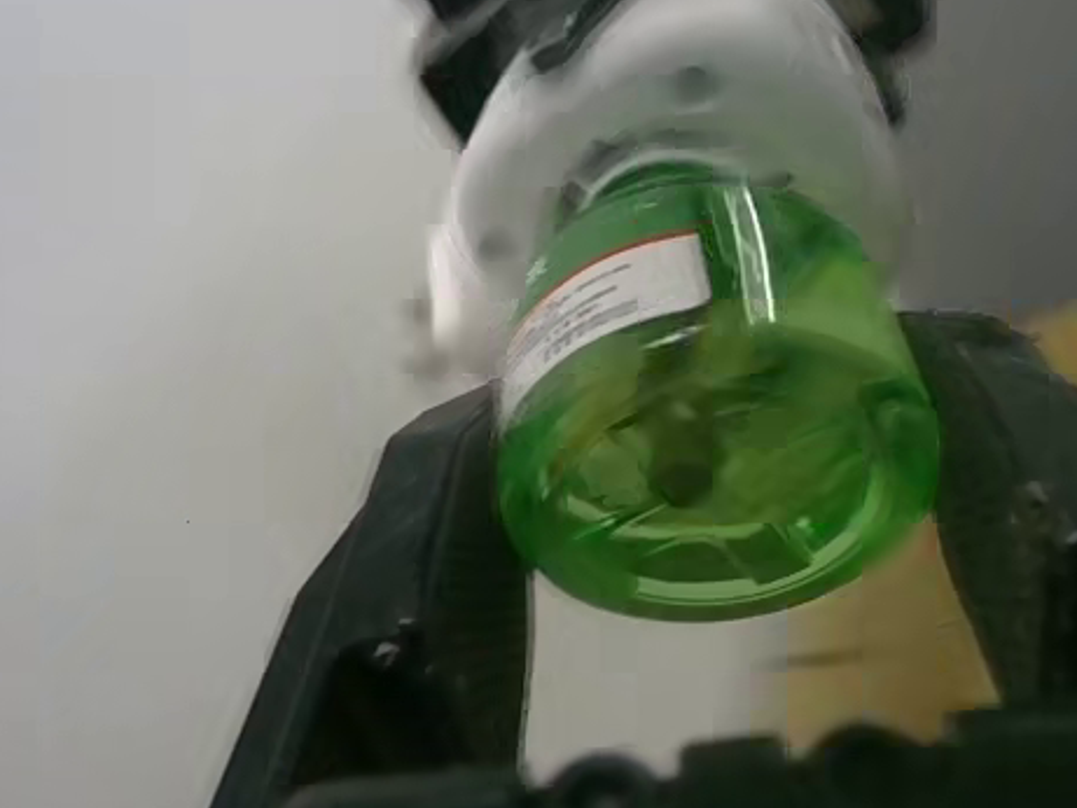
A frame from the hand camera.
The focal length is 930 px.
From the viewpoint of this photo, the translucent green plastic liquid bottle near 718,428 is 8.3 cm away.
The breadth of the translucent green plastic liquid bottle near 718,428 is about 3.9 cm.
